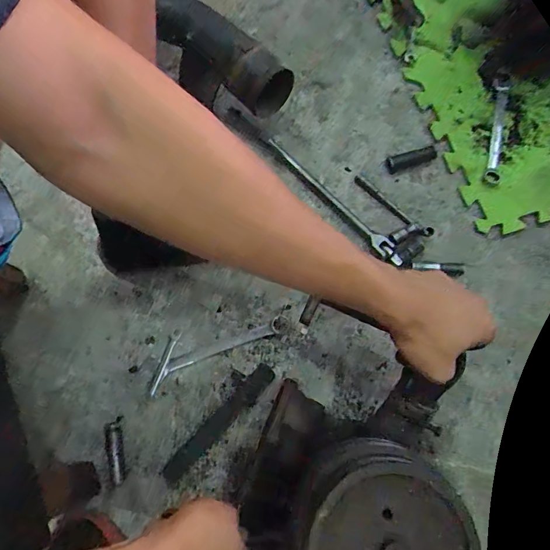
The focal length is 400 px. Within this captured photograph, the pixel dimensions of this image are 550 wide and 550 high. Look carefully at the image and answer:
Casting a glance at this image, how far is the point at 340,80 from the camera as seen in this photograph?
676mm

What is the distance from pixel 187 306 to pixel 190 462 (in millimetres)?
220

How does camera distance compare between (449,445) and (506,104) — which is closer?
(449,445)

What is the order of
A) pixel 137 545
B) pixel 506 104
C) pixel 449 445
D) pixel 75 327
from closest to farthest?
pixel 137 545 → pixel 449 445 → pixel 75 327 → pixel 506 104

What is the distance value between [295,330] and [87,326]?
310 millimetres

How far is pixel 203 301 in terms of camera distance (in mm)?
602

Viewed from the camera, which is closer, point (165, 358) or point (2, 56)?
point (2, 56)

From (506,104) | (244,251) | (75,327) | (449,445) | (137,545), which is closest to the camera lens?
(244,251)

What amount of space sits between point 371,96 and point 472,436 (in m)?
0.544

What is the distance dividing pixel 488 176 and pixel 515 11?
10.23 inches

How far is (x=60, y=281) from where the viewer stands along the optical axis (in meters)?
0.608

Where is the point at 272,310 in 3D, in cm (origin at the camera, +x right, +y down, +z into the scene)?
(-0.3, 5.2, 59.2)

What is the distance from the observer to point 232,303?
597 mm

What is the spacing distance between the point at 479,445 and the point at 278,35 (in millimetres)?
712

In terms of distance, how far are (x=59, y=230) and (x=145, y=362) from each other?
0.249m

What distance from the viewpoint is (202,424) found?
1.851ft

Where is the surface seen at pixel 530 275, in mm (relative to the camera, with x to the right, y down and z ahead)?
(383, 1, 597)

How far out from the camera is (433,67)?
2.191ft

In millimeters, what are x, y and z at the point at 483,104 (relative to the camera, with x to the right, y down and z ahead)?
(347, -284, 663)

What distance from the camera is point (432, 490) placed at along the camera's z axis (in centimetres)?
35.1

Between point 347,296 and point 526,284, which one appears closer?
point 347,296

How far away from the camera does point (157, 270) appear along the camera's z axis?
61.2cm

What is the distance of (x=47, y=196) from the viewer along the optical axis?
63.0cm
